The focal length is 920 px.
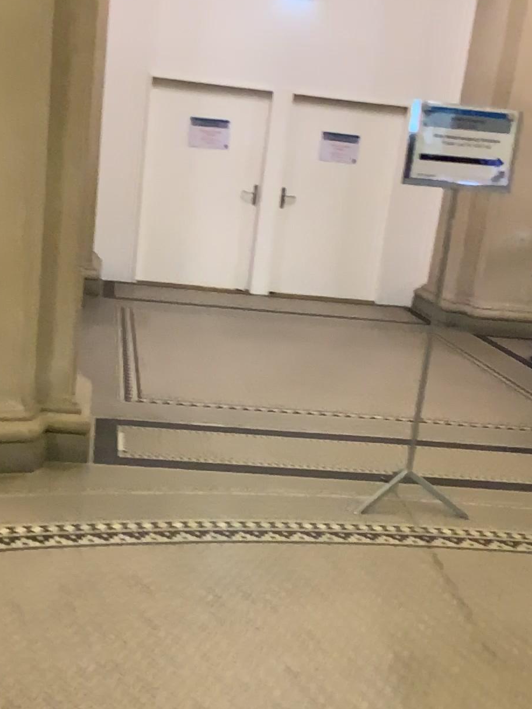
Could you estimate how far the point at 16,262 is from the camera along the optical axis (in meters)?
3.94

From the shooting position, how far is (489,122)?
3.92 meters

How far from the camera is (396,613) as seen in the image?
3187 mm

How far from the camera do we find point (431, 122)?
392 cm

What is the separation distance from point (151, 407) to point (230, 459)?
0.66 metres

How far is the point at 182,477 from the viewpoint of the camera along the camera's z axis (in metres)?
4.22

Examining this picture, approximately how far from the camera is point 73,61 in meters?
3.86

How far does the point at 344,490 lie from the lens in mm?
4292

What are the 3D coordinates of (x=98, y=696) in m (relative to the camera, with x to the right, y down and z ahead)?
(-0.46, 0.94, 2.48)

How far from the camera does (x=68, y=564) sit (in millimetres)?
3234

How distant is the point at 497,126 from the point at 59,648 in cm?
270

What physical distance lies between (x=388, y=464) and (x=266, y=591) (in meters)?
1.62

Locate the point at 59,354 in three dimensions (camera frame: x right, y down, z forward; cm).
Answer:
(-96, 0, 428)

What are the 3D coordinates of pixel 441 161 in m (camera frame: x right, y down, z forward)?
(0.72, -0.80, 3.92)

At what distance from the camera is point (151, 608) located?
9.85ft
